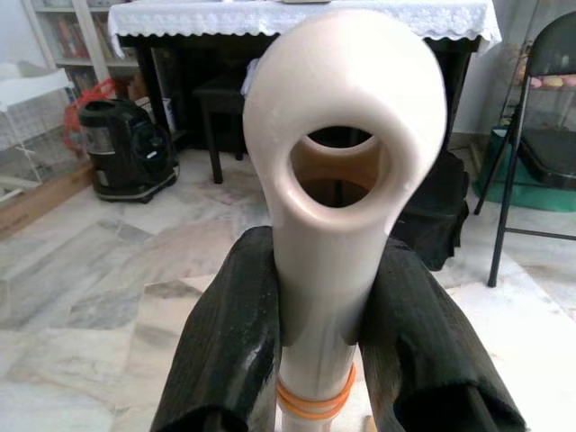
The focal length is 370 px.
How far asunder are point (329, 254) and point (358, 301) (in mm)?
17

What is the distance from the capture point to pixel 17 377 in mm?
895

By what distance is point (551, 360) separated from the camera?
0.882 m

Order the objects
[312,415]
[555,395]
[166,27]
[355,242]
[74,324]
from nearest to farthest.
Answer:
[355,242]
[312,415]
[555,395]
[74,324]
[166,27]

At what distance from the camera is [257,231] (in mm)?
93

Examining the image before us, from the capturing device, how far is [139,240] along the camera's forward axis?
1.273m

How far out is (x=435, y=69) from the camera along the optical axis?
7.0 cm

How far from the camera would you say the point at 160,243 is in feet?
4.116

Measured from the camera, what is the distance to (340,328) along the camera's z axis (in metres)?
0.079

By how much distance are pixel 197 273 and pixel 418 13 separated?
1051mm

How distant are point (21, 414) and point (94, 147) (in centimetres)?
92.2

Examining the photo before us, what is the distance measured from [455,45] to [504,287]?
0.748m

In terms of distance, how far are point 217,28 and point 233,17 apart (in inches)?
2.88

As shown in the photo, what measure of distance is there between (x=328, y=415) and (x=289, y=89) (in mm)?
103

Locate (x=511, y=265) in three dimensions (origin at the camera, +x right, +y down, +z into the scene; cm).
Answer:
(67.5, 15.7, 113.0)

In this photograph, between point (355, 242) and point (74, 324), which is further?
point (74, 324)

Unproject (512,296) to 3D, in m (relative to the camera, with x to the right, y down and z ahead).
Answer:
(0.620, 0.230, 1.032)

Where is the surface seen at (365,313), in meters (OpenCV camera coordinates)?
(0.016, 0.021, 0.079)

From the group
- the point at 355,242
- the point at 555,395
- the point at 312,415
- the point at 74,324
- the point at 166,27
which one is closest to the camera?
the point at 355,242

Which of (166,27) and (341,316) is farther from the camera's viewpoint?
(166,27)

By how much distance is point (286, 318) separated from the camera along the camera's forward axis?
7.9 centimetres

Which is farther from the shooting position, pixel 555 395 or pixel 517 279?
pixel 517 279

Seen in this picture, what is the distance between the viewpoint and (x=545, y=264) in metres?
1.130
